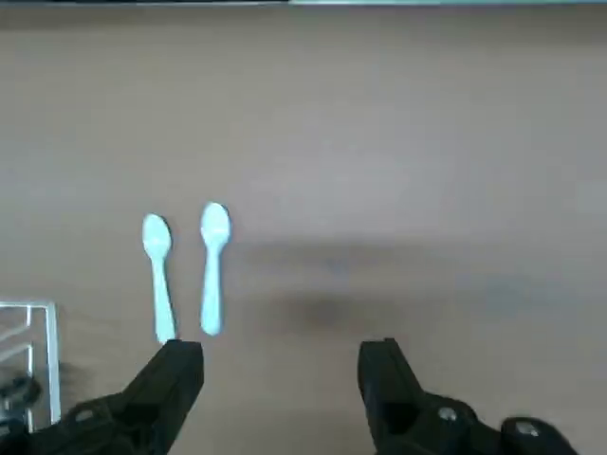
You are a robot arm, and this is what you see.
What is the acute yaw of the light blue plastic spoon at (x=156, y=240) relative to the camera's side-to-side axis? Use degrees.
90
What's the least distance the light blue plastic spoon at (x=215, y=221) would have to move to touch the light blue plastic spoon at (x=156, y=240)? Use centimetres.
3.3
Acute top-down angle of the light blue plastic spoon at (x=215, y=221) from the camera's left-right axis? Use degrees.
90
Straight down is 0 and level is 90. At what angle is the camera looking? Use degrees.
5
